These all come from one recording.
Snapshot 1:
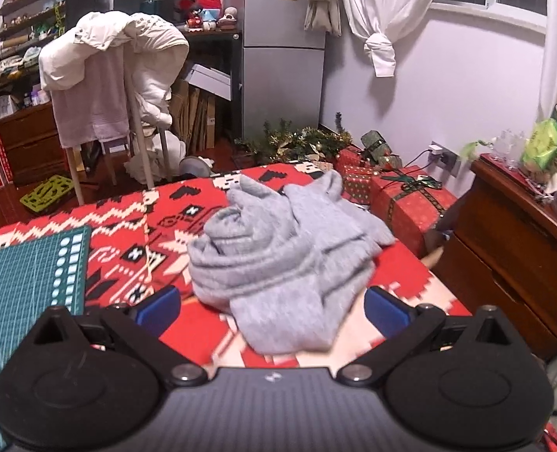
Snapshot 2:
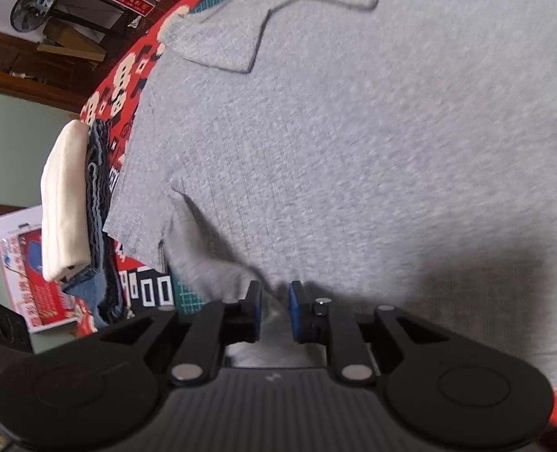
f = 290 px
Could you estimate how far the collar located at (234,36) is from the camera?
232 millimetres
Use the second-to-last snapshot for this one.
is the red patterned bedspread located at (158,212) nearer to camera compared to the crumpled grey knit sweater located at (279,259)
No
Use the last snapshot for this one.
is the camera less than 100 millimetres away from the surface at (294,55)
No
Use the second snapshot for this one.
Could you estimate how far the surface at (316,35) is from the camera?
189 millimetres
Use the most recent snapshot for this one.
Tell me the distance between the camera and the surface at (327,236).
177 millimetres
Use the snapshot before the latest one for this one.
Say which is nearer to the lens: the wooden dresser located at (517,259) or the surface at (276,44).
The wooden dresser located at (517,259)
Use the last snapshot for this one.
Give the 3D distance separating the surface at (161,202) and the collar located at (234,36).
179 millimetres
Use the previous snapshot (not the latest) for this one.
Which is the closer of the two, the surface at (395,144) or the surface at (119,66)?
The surface at (119,66)
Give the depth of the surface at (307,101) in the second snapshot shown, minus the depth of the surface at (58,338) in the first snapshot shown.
123 millimetres
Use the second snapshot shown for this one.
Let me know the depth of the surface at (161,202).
270 millimetres
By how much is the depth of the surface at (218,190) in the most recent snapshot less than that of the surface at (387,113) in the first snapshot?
1090 millimetres
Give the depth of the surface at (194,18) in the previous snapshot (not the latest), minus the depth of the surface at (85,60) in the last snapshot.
-404 millimetres
